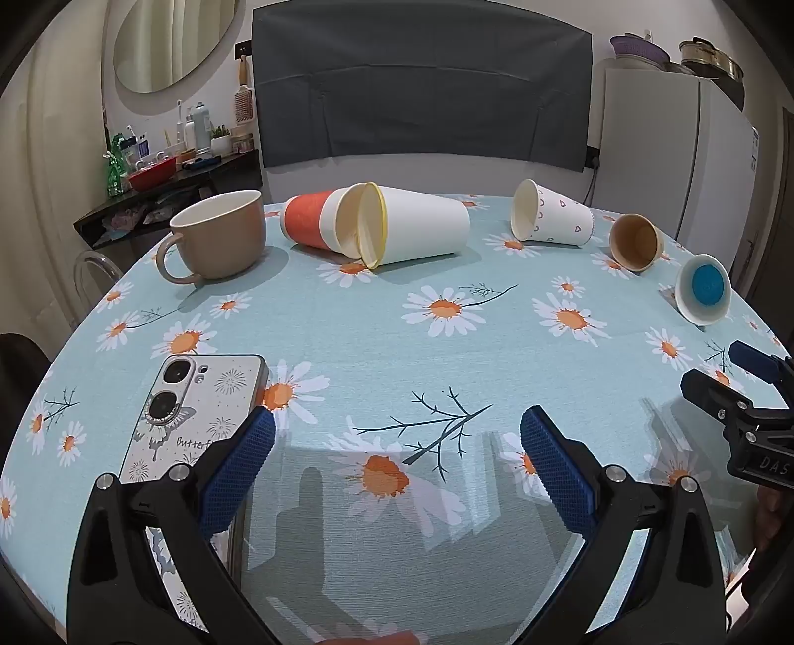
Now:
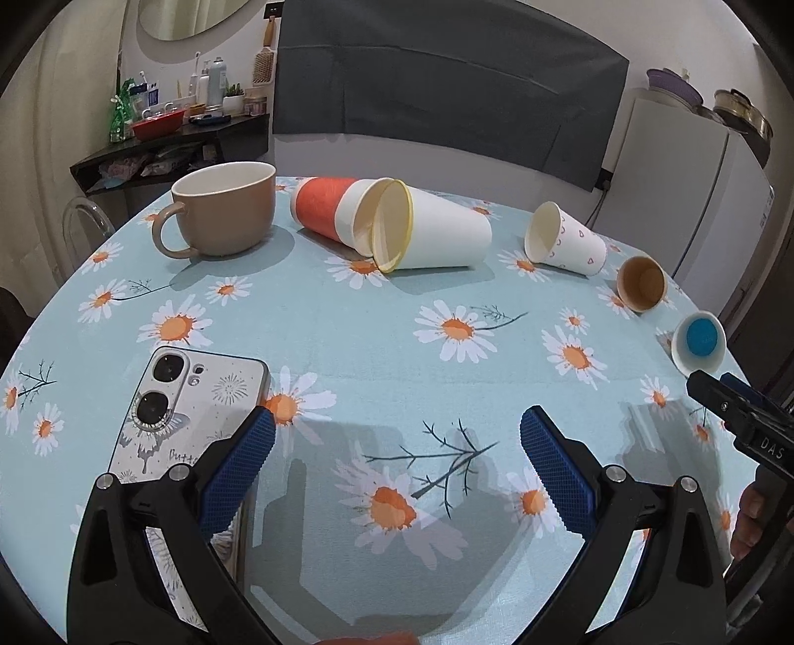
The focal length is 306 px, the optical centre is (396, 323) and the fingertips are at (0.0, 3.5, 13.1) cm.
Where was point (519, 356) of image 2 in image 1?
[510, 325]
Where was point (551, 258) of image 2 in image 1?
[537, 232]
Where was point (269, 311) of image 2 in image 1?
[267, 317]
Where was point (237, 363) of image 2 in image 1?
[237, 360]
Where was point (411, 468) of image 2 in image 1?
[402, 436]
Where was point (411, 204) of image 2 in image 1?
[383, 201]
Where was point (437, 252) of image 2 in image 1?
[420, 243]
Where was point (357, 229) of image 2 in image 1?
[344, 236]
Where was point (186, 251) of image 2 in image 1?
[190, 277]
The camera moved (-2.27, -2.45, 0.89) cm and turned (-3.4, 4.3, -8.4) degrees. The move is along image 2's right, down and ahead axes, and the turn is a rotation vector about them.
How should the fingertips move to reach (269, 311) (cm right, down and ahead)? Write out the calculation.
In image 1: (267, 317)
Lens distortion: small
Without the rotation = (267, 317) rotated by (3.4, -4.3, 8.4) degrees = (242, 277)
Shift in y = 277 - 311 = -34 px
Pixels from centre = 277 - 323 = -46 px
Depth = (focal length * move down - pixels from centre * move ahead) / shift = (306 * (-2.45) - (-46) * 0.89) / (-34) = (-749.7 - (-40.94)) / (-34) = -708.76 / (-34) = 20.8 cm
Right of the camera ~ -9.2 cm
Down from the camera ~ -0.9 cm
From the fingertips = (right, down, depth) - fingertips = (-9.2, -0.9, 20.8) - (0.0, 3.5, 13.1) = (-9.2, -4.4, 7.7) cm
Between the fingers? no
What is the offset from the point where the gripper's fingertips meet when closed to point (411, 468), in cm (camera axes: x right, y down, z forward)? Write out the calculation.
In image 1: (402, 436)
Lens distortion: too large to triangulate
Estimated depth ~ 13.8 cm
Right of the camera ~ 0.8 cm
Down from the camera ~ 7.1 cm
From the fingertips = (right, down, depth) - fingertips = (0.8, 7.1, 13.8) - (0.0, 3.5, 13.1) = (0.8, 3.6, 0.7) cm
Between the fingers? no
